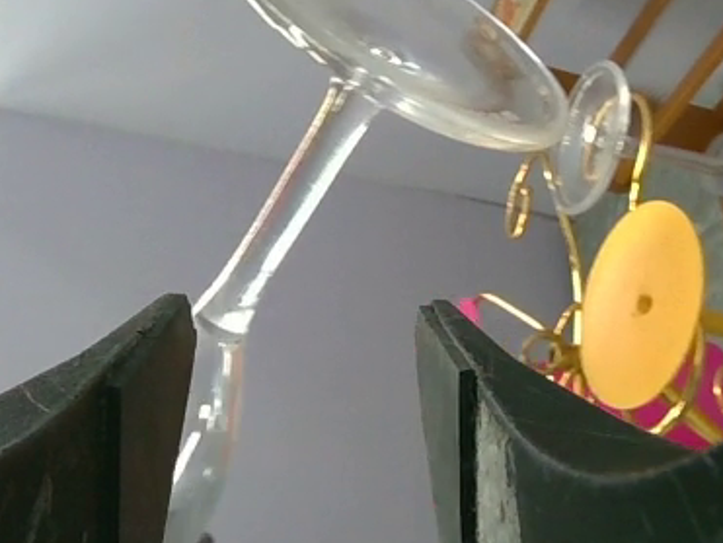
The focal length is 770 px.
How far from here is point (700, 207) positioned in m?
0.846

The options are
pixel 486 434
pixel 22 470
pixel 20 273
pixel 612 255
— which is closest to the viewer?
pixel 22 470

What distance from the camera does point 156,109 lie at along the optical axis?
40.23 inches

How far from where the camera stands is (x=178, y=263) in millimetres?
1014

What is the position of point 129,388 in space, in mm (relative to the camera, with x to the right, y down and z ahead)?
(-34, 17, 113)

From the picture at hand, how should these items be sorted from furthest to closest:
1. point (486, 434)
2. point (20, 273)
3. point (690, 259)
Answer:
point (20, 273) > point (690, 259) > point (486, 434)

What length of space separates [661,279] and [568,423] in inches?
7.81

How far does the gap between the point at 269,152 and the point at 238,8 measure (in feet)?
0.909

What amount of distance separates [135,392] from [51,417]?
1.17 inches

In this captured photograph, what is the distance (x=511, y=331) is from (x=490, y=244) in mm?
139

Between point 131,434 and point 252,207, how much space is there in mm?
972

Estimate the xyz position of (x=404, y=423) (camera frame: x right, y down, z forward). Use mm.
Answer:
(54, 193, 995)

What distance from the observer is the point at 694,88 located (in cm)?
60.8

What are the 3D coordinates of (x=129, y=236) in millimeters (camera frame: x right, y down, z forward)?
(-310, -47, 1012)

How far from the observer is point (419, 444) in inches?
38.92

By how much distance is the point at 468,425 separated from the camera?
0.114 m

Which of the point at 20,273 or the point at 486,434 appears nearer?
the point at 486,434

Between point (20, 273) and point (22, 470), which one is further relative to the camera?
point (20, 273)

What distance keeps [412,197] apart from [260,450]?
434mm

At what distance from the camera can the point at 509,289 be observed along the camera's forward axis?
111.8 cm

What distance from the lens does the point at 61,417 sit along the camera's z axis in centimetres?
8.8

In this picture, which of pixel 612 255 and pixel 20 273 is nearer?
pixel 612 255

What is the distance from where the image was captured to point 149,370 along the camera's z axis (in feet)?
0.421
